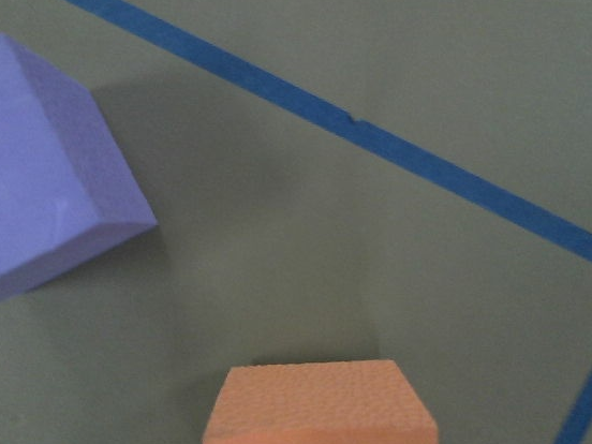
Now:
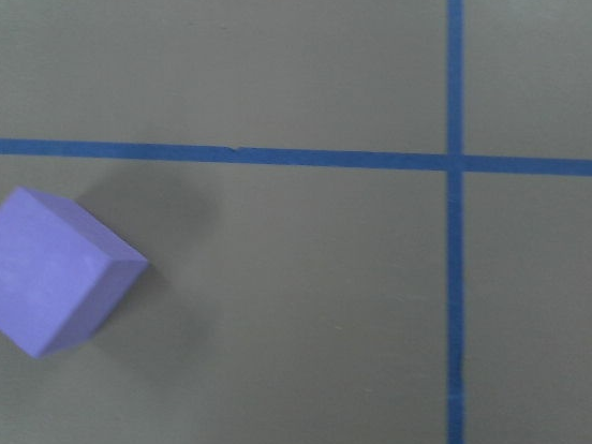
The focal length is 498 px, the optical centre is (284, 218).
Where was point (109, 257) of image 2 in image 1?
[97, 215]
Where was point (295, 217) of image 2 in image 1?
[396, 257]
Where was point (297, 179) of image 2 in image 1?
[423, 204]
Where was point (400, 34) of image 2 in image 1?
out of view
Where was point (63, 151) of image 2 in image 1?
[104, 11]
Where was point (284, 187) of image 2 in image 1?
[400, 206]
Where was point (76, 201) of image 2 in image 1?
[93, 92]
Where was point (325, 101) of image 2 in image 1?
[516, 107]
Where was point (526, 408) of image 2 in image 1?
out of view
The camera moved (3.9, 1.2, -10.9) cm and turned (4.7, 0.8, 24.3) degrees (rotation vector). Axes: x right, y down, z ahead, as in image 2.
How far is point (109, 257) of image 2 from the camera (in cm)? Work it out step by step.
Match in image 1: (97, 215)
Lens distortion: small
Without the rotation = (97, 215) rotated by (-4.7, -0.8, -24.3) degrees = (112, 335)
Parallax in y = 335 - 257 = 78 px
Pixels from centre = 335 - 218 = 117 px
Depth = (focal length * move down - pixels from centre * move ahead) / parallax = (498 * 1.2 - 117 * (-10.9)) / 78 = (597.6 - (-1275.3)) / 78 = 1872.9 / 78 = 24.0 cm
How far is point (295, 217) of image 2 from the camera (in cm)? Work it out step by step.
Match in image 1: (396, 257)
Lens distortion: small
Without the rotation = (396, 257) rotated by (-4.7, -0.8, -24.3) degrees = (404, 249)
Parallax in x = 404 - 295 = 109 px
Pixels from centre = 404 - 284 = 120 px
Depth = (focal length * move right - pixels from centre * move ahead) / parallax = (498 * 3.9 - 120 * (-10.9)) / 109 = (1942.2 - (-1308)) / 109 = 3250.2 / 109 = 29.8 cm
